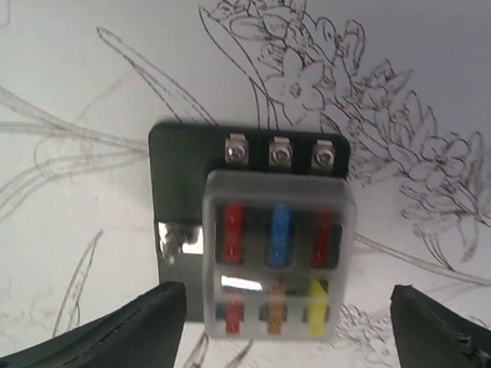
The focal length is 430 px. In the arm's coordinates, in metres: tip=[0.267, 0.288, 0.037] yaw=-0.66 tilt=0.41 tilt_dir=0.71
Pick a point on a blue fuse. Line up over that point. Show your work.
Blue fuse: pixel (277, 253)
Going straight down, the gripper lands at: (278, 293)
Offset right in the image ≈ 0.001 m
Offset up in the image ≈ 0.016 m
Image right, in the arm's axes = (cos(yaw), sin(yaw)) = (cos(-0.66), sin(-0.66)) = (0.790, -0.613)
Image up, in the arm's axes = (-sin(yaw), cos(yaw)) = (0.613, 0.790)
Move = offset right * image right + offset up * image up = 0.001 * (0.790, -0.613) + 0.016 * (0.613, 0.790) = (0.011, 0.012) m
Goal = tip + move = (0.267, 0.288) + (0.011, 0.012) = (0.278, 0.300) m
Distance to move = sqrt(0.011^2 + 0.012^2) = 0.016 m
Lined up to begin with (within 0.02 m)? 0.016 < 0.02, so yes
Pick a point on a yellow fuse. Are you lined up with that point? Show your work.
Yellow fuse: pixel (316, 293)
Going straight down, the gripper lands at: (278, 293)
Offset right in the image ≈ 0.013 m
Offset up in the image ≈ -0.001 m
Image right, in the arm's axes = (cos(yaw), sin(yaw)) = (cos(-0.66), sin(-0.66)) = (0.790, -0.613)
Image up, in the arm's axes = (-sin(yaw), cos(yaw)) = (0.613, 0.790)
Move = offset right * image right + offset up * image up = 0.013 * (0.790, -0.613) + (-0.001) * (0.613, 0.790) = (0.010, -0.009) m
Goal = tip + move = (0.267, 0.288) + (0.010, -0.009) = (0.277, 0.279) m
Distance to move = sqrt(0.010^2 + (-0.009)^2) = 0.013 m
Lined up (within 0.02 m)? 0.013 < 0.02, so yes
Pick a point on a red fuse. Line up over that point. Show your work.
Red fuse: pixel (234, 210)
Going straight down, the gripper lands at: (278, 293)
Offset right in the image ≈ -0.013 m
Offset up in the image ≈ 0.032 m
Image right, in the arm's axes = (cos(yaw), sin(yaw)) = (cos(-0.66), sin(-0.66)) = (0.790, -0.613)
Image up, in the arm's axes = (-sin(yaw), cos(yaw)) = (0.613, 0.790)
Move = offset right * image right + offset up * image up = -0.013 * (0.790, -0.613) + 0.032 * (0.613, 0.790) = (0.009, 0.033) m
Goal = tip + move = (0.267, 0.288) + (0.009, 0.033) = (0.276, 0.321) m
Distance to move = sqrt(0.009^2 + 0.033^2) = 0.034 m
Lined up to begin with (within 0.02 m)? 0.034 >= 0.02, so no
